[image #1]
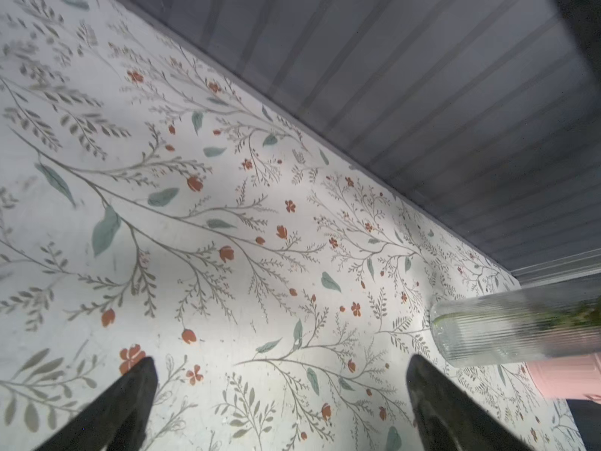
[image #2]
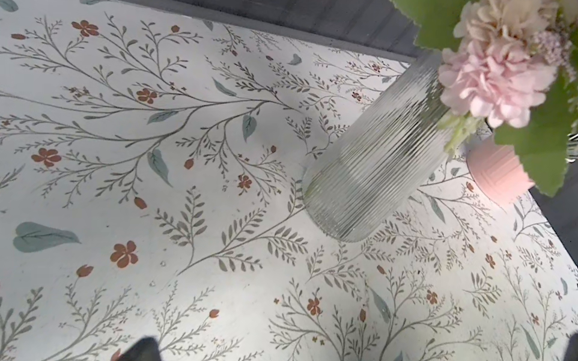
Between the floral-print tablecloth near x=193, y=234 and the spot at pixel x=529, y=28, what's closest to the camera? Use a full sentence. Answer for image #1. Checking the floral-print tablecloth near x=193, y=234 against the spot at pixel x=529, y=28, the one with less depth is the floral-print tablecloth near x=193, y=234.
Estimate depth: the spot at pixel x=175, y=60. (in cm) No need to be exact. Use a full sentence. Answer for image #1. The depth of the spot at pixel x=175, y=60 is 29 centimeters.
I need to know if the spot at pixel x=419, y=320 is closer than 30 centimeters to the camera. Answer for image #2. Nope
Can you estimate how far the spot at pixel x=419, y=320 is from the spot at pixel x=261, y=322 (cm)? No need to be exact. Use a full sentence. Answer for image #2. distance from the spot at pixel x=261, y=322 to the spot at pixel x=419, y=320 is roughly 16 centimeters
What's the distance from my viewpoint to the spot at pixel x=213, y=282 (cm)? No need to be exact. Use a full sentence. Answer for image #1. The spot at pixel x=213, y=282 sits 22 centimeters from the camera.
